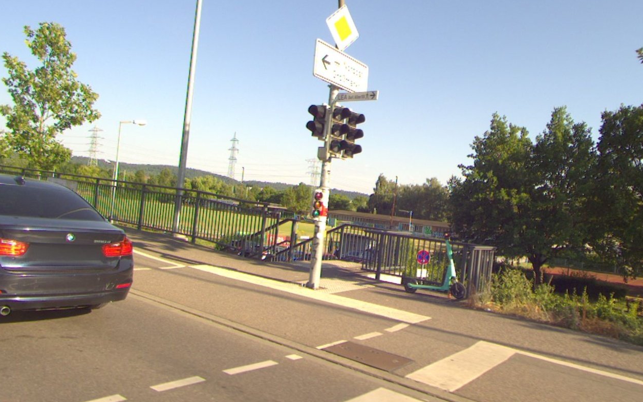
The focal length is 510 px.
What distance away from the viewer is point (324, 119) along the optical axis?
898cm

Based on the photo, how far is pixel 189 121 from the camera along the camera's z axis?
1446 cm

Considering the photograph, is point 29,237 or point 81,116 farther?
point 81,116

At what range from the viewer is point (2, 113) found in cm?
2057

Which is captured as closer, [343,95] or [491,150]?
[343,95]

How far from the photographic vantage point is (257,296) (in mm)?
8095

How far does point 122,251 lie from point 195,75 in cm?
1014

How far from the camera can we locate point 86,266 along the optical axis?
16.3 ft

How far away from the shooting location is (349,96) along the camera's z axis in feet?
29.7

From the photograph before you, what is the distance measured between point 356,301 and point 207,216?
627 centimetres

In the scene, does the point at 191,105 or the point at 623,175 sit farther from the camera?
the point at 623,175

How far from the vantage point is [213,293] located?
8.06 meters

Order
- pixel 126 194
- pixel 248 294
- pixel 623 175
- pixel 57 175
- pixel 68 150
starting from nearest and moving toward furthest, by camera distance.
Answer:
1. pixel 248 294
2. pixel 126 194
3. pixel 57 175
4. pixel 68 150
5. pixel 623 175

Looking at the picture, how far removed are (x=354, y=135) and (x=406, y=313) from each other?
3223 mm

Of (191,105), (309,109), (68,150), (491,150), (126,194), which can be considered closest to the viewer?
(309,109)

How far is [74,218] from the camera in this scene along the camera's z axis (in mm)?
5474

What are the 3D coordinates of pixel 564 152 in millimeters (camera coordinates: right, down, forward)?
(17500, -3380, 34633)

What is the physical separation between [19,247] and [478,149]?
36.8m

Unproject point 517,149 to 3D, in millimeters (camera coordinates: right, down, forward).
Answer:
(13212, -3351, 32844)

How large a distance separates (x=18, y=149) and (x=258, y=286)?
17.0 meters

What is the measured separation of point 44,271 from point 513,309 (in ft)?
27.4

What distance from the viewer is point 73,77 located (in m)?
22.8

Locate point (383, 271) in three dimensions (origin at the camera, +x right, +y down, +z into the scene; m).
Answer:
(1.59, 1.71, 12.64)
